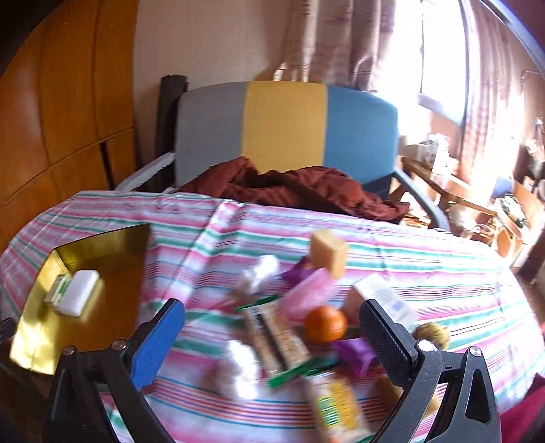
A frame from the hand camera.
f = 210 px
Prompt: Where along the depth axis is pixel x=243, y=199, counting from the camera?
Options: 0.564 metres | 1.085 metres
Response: 0.564 metres

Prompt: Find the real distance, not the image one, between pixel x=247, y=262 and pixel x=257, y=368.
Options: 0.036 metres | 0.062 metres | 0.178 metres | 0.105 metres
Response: 0.178 metres

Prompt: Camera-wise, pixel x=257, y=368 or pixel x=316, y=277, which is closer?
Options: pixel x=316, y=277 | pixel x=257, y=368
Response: pixel x=257, y=368

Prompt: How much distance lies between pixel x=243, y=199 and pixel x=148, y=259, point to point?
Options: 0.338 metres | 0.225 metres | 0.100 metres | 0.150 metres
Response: 0.338 metres

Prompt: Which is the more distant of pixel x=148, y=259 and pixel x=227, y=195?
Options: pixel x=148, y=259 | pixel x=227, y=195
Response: pixel x=227, y=195

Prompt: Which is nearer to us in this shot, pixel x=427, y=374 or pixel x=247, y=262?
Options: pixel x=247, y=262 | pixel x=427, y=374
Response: pixel x=427, y=374

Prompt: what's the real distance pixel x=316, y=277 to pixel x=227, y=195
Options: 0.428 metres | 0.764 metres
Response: 0.428 metres

